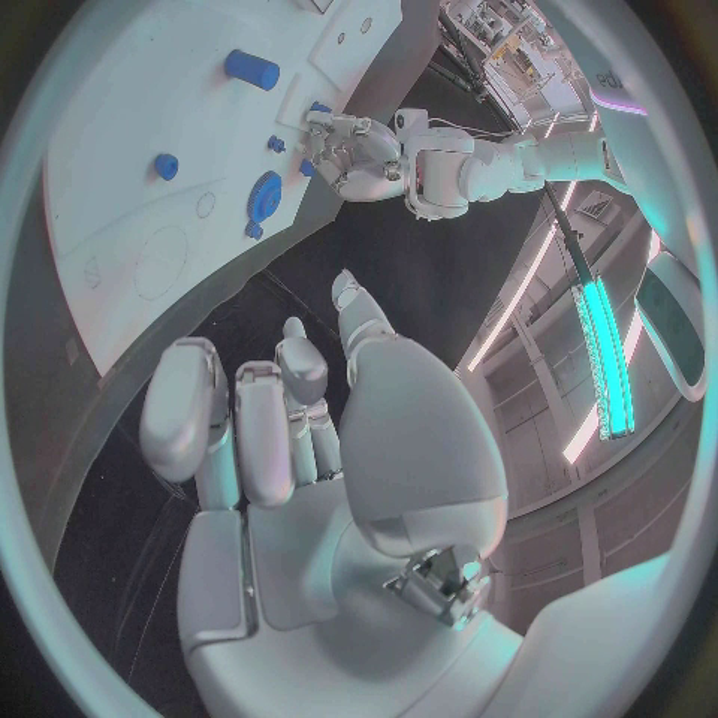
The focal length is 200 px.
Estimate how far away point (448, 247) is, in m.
1.005
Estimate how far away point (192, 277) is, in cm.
18.3
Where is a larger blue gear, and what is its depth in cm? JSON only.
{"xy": [265, 195], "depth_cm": 21.1}
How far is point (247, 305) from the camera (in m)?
0.714
